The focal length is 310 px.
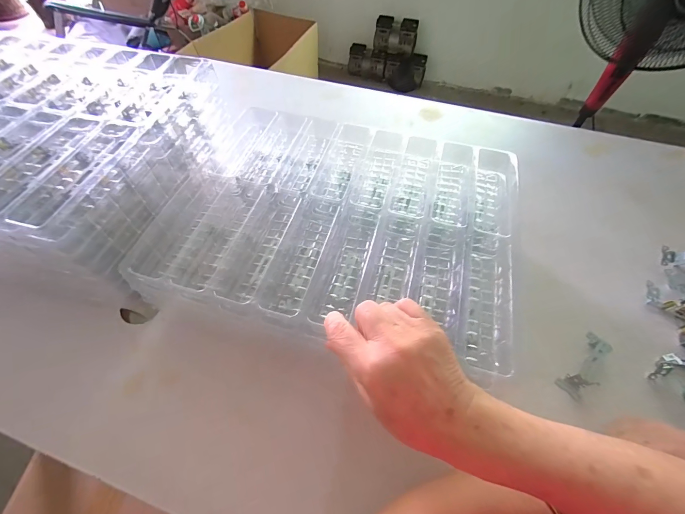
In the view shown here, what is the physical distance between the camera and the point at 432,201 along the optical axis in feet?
1.46

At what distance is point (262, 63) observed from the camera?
88.24 inches

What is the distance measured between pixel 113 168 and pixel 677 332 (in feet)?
2.61

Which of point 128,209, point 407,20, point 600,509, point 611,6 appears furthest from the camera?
point 407,20

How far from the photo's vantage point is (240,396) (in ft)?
1.31

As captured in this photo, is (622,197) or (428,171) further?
(622,197)

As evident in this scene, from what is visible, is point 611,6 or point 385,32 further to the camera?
point 385,32

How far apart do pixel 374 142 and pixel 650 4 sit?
2.522 ft

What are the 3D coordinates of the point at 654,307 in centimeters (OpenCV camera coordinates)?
(47.2, 7.6, 46.6)

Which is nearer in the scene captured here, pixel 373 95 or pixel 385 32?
pixel 373 95

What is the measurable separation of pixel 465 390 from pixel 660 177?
2.399ft

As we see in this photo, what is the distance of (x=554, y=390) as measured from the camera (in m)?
0.41

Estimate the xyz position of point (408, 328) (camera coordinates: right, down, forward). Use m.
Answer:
(0.054, 0.058, 0.251)

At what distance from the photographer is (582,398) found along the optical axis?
15.59 inches

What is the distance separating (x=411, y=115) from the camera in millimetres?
740

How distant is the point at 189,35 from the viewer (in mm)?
2243

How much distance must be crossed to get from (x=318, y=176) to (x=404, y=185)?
0.13m

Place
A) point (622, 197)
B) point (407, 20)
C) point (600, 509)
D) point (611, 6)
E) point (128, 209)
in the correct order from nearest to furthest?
point (600, 509), point (128, 209), point (622, 197), point (611, 6), point (407, 20)

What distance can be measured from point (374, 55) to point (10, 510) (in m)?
2.76

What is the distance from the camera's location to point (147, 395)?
398 millimetres

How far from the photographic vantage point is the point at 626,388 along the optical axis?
0.40 meters

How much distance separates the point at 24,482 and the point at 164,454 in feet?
1.47

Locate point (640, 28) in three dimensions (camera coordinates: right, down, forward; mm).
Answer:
(739, -568, 765)
